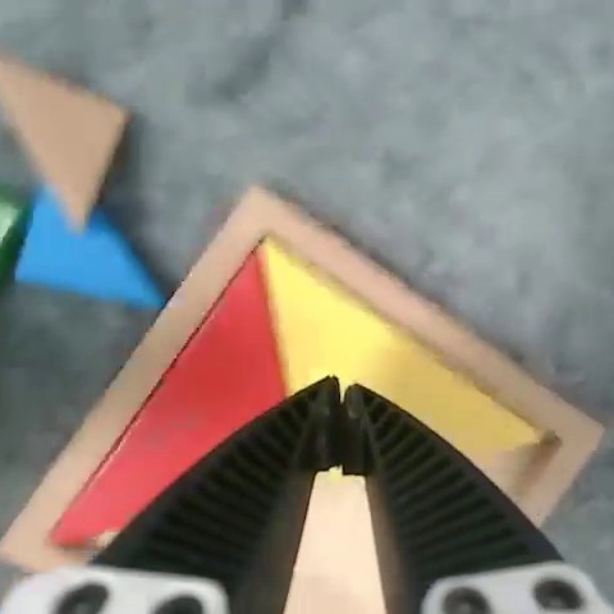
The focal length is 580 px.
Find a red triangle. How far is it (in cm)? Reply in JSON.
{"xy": [191, 397], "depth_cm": 16.4}
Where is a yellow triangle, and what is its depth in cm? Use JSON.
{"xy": [346, 333], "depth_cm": 16.5}
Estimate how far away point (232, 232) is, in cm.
15.6
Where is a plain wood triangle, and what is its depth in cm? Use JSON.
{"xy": [58, 120], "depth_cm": 15.2}
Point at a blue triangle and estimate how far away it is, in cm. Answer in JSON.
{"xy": [77, 256], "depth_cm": 15.5}
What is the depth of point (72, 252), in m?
0.155
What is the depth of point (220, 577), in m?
0.077
